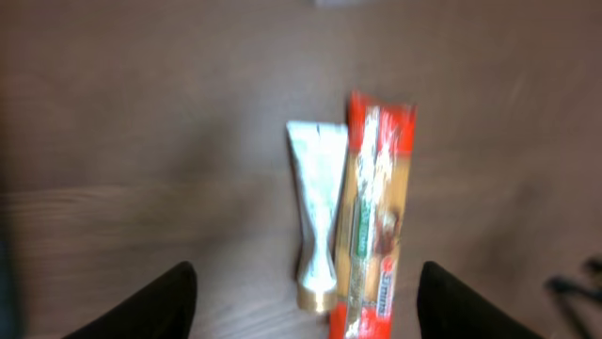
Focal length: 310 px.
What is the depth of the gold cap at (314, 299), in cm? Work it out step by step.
True span ≈ 4.3 cm
Opposite edges: (297, 297), (336, 303)
Span in the image = sqrt((336 - 297)^2 + (303 - 297)^2) = 39 px
Depth = focal length * true span / span in the image = 310 * 4.3 / 39 = 34.2 cm
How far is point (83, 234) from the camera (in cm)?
32.2
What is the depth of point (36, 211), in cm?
31.1
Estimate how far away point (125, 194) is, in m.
0.325
